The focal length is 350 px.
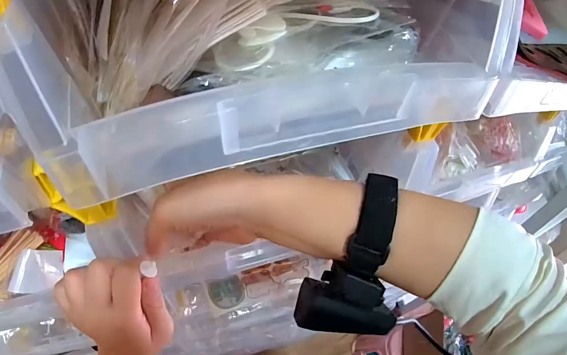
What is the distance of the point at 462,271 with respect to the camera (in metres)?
0.194

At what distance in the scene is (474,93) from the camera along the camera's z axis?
20.4cm

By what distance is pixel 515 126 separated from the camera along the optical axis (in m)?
0.381

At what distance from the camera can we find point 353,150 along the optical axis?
0.421 metres

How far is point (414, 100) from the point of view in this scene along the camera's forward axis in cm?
19.8

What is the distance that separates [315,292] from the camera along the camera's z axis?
218mm

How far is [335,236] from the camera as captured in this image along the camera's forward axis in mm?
223

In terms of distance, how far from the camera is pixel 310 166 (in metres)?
0.420

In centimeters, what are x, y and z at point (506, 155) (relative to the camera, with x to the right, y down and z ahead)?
(31.5, -4.5, 41.5)

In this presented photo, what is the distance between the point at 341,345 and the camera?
123.9cm
